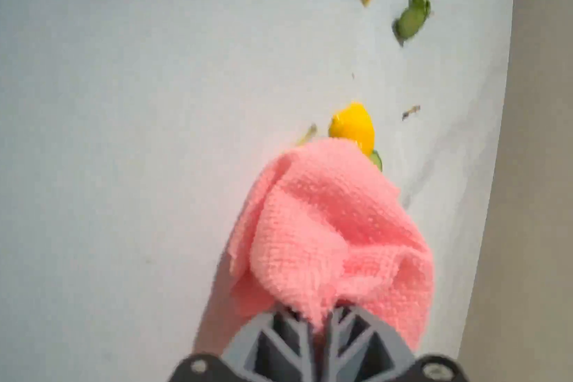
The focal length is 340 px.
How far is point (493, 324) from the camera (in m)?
0.879
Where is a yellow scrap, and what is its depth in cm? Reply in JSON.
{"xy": [352, 126], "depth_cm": 15.8}
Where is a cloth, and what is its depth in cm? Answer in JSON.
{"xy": [332, 230], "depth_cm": 12.4}
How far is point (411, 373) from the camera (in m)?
0.069
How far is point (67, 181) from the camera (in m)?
0.070
